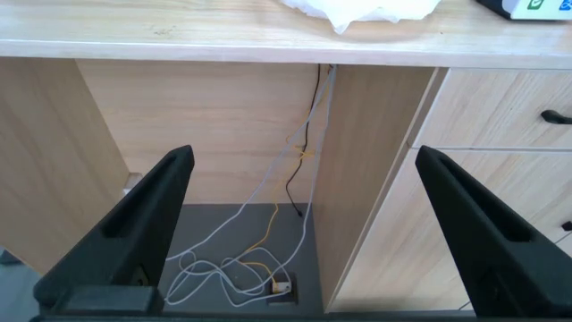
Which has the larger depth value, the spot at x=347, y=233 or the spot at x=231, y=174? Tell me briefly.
The spot at x=231, y=174 is deeper.
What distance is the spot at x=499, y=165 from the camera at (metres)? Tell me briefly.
I'd say 0.482 meters.
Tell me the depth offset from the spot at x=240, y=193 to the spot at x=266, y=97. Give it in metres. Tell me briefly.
Close to -0.345 meters.
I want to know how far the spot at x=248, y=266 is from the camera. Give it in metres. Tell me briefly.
It's roughly 1.158 meters from the lens.
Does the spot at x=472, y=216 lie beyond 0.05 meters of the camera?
Yes.
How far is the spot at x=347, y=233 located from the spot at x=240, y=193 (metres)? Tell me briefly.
Close to 0.636 meters.
